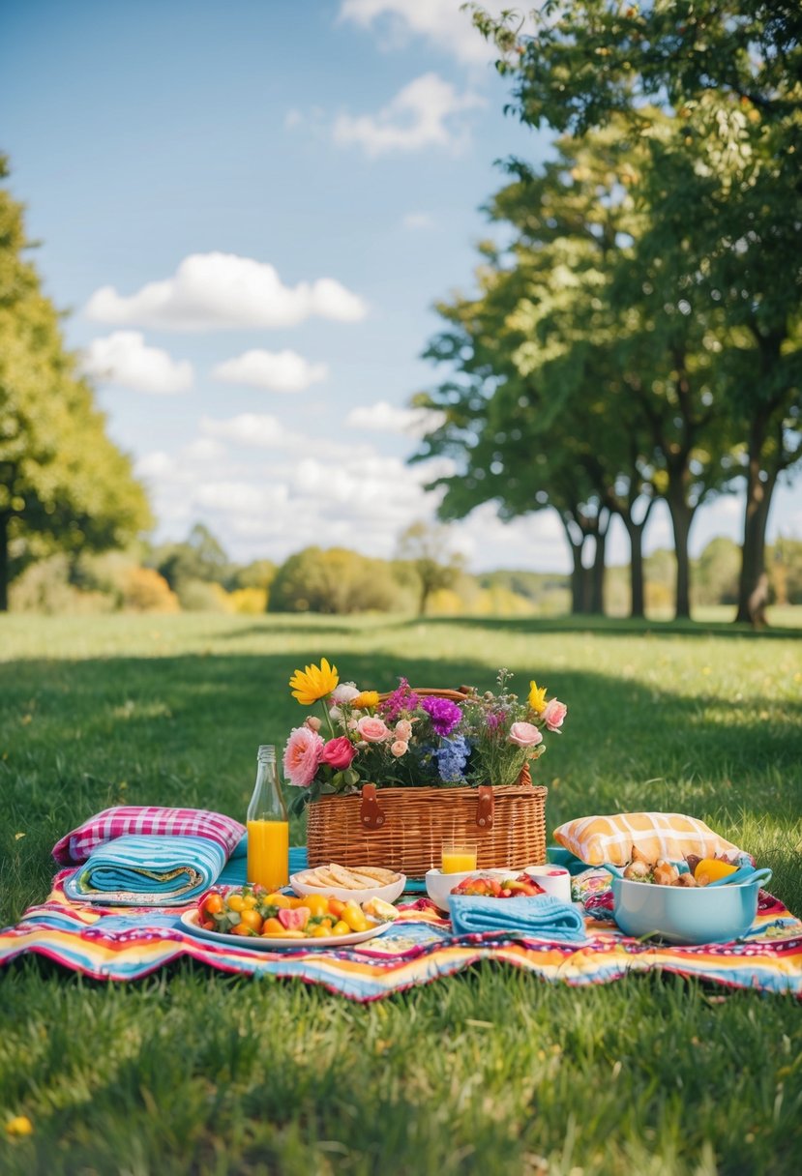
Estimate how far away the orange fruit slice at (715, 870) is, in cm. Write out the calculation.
Opposite edges: (694, 880), (736, 865)
Actual span ≈ 14.6 cm
Span in pixels = √((736 − 694)² + (880 − 865)²) = 45 px
Focal length ≈ 1090 px
Distance from the camera = focal length × actual span / span in pixels = 1090 × 14.6 / 45 = 353.6 cm
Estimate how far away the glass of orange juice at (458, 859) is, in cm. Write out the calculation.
Opposite edges: (440, 858), (476, 858)
Actual span ≈ 12.9 cm
Span in pixels = 476 − 440 = 36 px
Distance from the camera = focal length × actual span / span in pixels = 1090 × 12.9 / 36 = 390.6 cm
